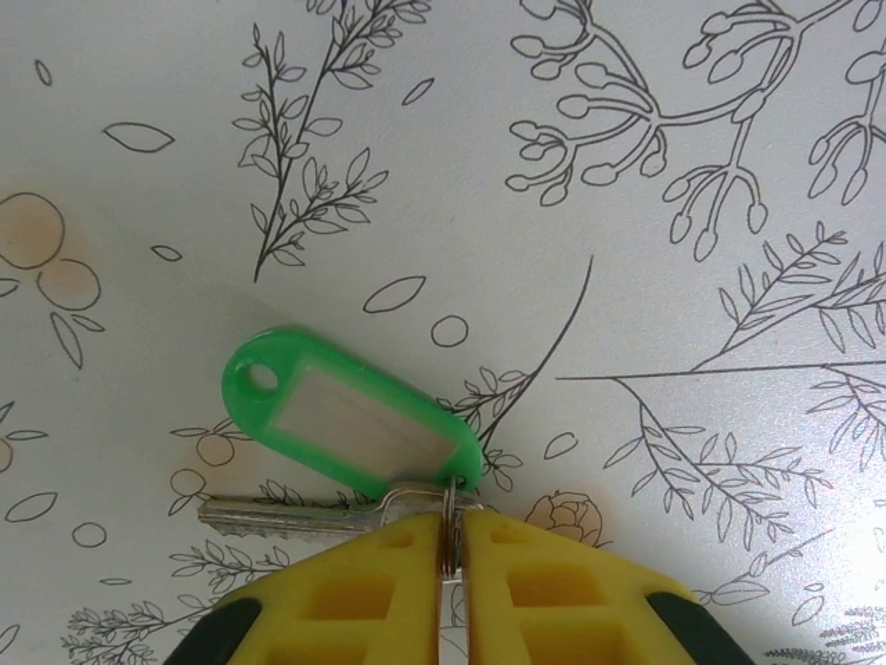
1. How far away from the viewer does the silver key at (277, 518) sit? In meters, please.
I'd estimate 0.102 meters.
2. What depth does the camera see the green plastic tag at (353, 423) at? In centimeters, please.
The camera is 9.7 centimeters from the green plastic tag at (353, 423).
